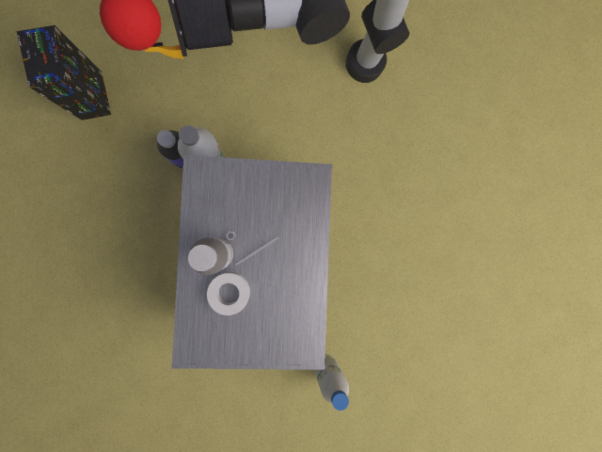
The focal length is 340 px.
Question: How much distance separates the camera from the box at column 63, row 72? [inches]
Answer: 23.1 inches

Question: Give me the depth of the bottle at column 211, row 255. [inches]
Answer: 15.2 inches

Question: What is the direct line distance between the surface at column 573, row 374 and the surface at column 116, row 107? [inches]
Answer: 48.9 inches

Question: What depth does the camera see the surface at column 116, row 107 at? [inches]
Answer: 29.6 inches

Question: How much distance separates the camera from the surface at column 299, row 24? [inches]
Answer: 16.9 inches

Question: Tell me how far it is between the bottle at column 211, row 255 and the box at column 63, row 72. [inches]
Answer: 18.7 inches

Question: Please estimate how far the surface at column 81, row 105 lies from the surface at column 299, row 24. [inches]
Answer: 20.0 inches

